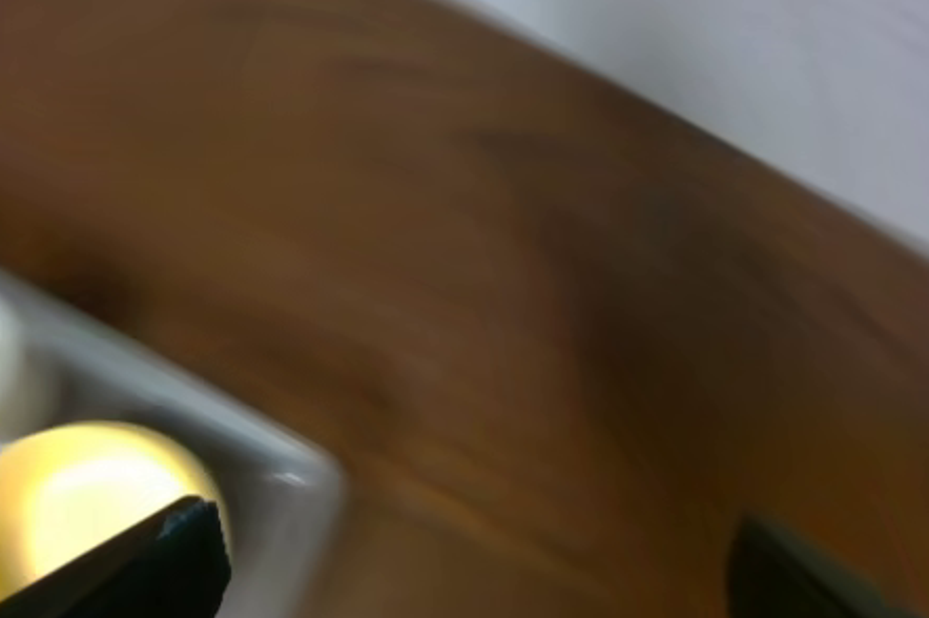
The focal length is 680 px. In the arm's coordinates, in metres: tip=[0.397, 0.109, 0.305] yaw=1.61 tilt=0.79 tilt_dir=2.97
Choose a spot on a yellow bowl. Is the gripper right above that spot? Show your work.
Yellow bowl: at (78, 480)
Spot straight below the gripper: (356, 552)
Gap right in the picture ≈ -0.133 m
Gap up in the picture ≈ 0.030 m
Picture right, in the arm's axes = (cos(yaw), sin(yaw)) = (cos(1.61), sin(1.61)) = (-0.039, 0.999)
Picture up, in the arm's axes = (-sin(yaw), cos(yaw)) = (-0.999, -0.039)
Move = gap right · picture right + gap up · picture up = -0.133 · (-0.039, 0.999) + 0.030 · (-0.999, -0.039) = (-0.025, -0.134) m
Target = tip + move = (0.397, 0.109) + (-0.025, -0.134) = (0.372, -0.025) m
Distance to move = √((-0.025)² + (-0.134)²) = 0.136 m
Lined up (within 0.02 m)? 0.136 ≥ 0.02, so no
